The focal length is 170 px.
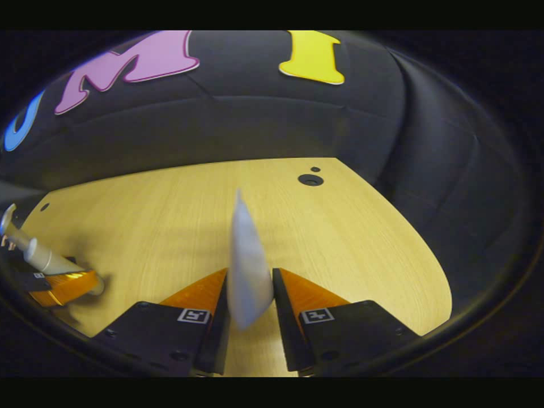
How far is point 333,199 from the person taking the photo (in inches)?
12.28

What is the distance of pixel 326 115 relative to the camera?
370 mm

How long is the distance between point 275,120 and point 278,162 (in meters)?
0.125

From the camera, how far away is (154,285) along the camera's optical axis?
14.6 cm

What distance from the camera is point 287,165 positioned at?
1.366 feet

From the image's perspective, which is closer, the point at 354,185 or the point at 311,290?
the point at 311,290

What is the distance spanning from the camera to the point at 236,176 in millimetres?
351

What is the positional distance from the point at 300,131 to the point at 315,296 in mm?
421

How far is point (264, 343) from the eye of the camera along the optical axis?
0.106 m

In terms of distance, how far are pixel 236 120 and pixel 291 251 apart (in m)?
0.332

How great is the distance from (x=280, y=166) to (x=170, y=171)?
274mm

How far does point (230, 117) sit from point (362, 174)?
50.1 centimetres

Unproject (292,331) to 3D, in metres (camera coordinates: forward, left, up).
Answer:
(0.059, -0.013, -0.068)

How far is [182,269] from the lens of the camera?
0.173 m

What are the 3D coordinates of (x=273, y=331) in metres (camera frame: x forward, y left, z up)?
(0.119, -0.007, -0.137)

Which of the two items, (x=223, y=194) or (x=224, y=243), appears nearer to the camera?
(x=224, y=243)

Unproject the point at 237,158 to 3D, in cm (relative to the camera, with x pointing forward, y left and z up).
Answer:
(42.9, 8.6, 13.7)

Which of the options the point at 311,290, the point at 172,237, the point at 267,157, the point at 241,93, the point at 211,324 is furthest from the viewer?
the point at 267,157

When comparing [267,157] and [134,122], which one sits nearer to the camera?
[134,122]

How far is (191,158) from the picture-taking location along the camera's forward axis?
391mm

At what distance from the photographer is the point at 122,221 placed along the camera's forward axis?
220 millimetres

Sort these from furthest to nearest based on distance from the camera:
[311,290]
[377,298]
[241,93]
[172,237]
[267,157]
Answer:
[267,157] → [241,93] → [172,237] → [377,298] → [311,290]

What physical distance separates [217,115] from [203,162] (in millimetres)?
152
